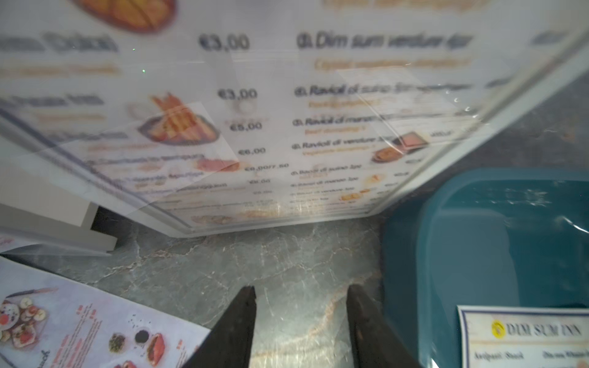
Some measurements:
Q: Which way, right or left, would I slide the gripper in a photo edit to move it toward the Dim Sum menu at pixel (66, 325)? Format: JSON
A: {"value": "left"}
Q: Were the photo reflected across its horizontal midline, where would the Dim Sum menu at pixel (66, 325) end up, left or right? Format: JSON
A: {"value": "left"}
